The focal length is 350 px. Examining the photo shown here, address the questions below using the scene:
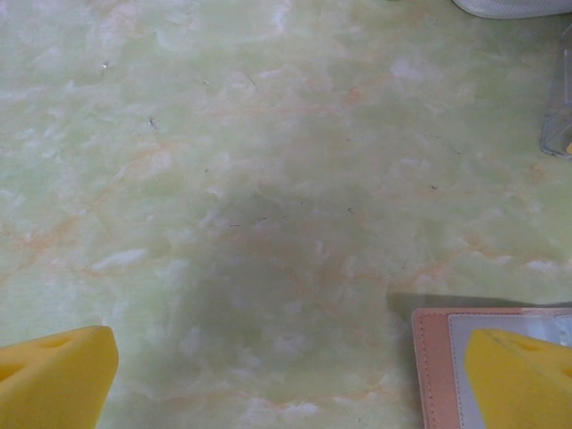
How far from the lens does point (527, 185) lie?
0.21 meters

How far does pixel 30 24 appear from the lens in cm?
25.6

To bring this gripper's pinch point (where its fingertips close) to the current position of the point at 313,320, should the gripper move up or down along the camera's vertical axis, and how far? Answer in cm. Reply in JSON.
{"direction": "down", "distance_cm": 2.6}

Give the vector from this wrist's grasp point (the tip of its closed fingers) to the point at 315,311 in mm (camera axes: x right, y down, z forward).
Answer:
(14, 22, 91)

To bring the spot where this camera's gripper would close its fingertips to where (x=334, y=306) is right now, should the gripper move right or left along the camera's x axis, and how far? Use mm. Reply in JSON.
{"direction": "right", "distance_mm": 25}

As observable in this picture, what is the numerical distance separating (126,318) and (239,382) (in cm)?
6.9

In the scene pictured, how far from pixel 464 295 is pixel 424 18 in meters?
0.20

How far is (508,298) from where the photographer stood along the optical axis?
188 mm

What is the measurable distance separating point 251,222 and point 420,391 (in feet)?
0.41

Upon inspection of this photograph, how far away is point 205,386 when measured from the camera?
174 mm

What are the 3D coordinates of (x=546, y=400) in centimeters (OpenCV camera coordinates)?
(5.0, 3.6, 6.6)

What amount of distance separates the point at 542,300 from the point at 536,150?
0.310 ft

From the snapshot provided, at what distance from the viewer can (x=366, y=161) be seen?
217mm

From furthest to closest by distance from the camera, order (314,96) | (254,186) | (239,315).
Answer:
(314,96) > (254,186) > (239,315)

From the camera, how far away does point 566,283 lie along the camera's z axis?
0.626ft

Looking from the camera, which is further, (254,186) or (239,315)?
(254,186)

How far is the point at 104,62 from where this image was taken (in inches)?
9.63

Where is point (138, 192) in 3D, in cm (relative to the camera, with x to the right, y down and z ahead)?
(-8.9, -1.3, 21.0)

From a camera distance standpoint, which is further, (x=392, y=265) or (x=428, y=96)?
(x=428, y=96)

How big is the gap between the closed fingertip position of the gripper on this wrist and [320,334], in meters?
0.09

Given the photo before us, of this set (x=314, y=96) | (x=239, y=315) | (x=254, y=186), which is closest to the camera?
(x=239, y=315)

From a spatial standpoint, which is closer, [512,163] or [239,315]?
[239,315]

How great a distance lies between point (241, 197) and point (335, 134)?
7.2 centimetres

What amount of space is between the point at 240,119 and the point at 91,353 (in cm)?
17.3

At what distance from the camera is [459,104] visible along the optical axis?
9.12 inches

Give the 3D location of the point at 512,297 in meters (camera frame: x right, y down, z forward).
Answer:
(0.123, 0.045, 0.188)

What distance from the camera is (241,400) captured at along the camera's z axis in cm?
17.1
